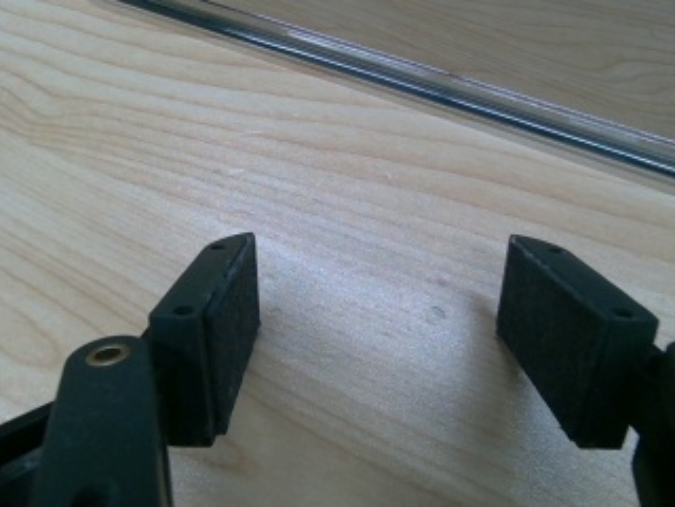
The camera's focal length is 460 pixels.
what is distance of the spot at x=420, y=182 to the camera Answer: 126mm
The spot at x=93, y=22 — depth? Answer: 162mm
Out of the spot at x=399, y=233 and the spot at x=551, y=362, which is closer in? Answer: The spot at x=551, y=362
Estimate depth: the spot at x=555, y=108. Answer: 138mm
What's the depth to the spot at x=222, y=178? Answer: 127mm
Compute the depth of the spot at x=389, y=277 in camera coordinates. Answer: 112mm
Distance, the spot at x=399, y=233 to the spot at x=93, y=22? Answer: 135mm
